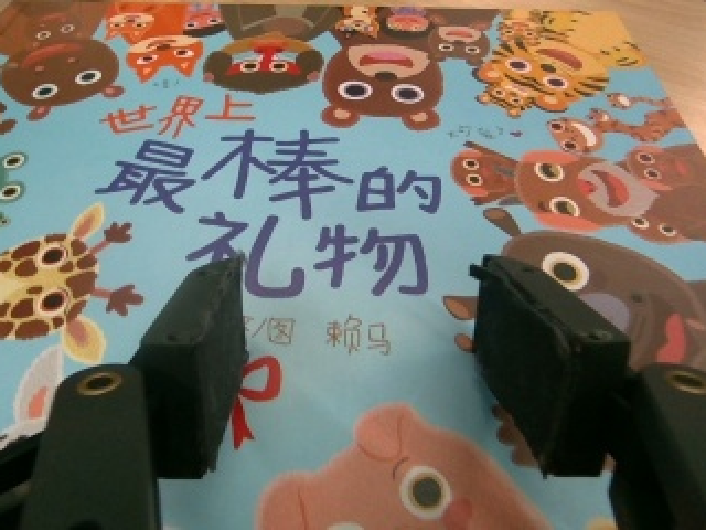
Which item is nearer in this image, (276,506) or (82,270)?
(276,506)

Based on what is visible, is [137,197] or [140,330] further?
[137,197]

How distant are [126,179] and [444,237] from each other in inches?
3.71

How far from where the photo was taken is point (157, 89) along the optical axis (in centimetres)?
16.7

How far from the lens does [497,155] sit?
0.15 m

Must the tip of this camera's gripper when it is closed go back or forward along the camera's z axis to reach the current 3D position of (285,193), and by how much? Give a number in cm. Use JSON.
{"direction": "forward", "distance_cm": 2.5}

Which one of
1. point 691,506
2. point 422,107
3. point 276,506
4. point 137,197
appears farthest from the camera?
point 422,107

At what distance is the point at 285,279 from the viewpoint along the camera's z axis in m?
0.12

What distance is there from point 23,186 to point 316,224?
8.9 cm

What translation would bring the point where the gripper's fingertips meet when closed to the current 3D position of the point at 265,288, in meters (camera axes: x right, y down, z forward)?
(-0.023, -0.001, 0.005)

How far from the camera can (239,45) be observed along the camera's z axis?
0.613 feet

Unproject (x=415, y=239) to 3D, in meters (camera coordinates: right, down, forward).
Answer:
(0.016, -0.007, 0.129)

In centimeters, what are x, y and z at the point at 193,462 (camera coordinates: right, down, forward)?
(-2.2, 2.7, 6.3)

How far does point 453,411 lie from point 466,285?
0.03 metres

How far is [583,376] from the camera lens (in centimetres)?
6.8

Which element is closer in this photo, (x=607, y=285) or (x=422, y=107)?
(x=607, y=285)

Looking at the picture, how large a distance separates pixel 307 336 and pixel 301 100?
9.2 centimetres

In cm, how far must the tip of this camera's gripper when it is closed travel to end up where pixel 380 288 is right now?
0.9

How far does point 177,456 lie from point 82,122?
0.14m

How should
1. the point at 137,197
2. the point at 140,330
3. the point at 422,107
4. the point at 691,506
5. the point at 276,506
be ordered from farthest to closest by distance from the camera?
the point at 422,107
the point at 137,197
the point at 140,330
the point at 276,506
the point at 691,506

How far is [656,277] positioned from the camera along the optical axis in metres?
0.12

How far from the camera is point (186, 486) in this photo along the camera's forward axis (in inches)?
3.55

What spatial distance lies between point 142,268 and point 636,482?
0.361ft

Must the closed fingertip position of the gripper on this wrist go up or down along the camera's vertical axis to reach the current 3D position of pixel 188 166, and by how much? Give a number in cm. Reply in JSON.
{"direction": "up", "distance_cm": 3.7}

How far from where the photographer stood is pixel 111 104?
0.529 feet

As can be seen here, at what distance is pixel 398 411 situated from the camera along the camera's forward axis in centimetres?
10.1

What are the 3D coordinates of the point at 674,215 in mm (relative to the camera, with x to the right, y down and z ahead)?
(89, -14, 138)
